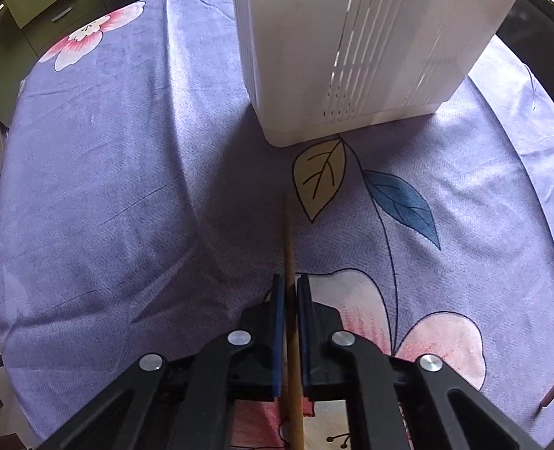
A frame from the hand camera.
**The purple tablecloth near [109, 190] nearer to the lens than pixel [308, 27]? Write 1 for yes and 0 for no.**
0

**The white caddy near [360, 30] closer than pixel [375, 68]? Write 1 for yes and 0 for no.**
1

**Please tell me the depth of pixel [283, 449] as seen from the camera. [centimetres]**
10.7 centimetres, roughly.

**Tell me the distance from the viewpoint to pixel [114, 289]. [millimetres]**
Close to 132 millimetres.

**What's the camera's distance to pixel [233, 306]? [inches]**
5.1 inches from the camera.

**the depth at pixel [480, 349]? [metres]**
0.120 metres, roughly.

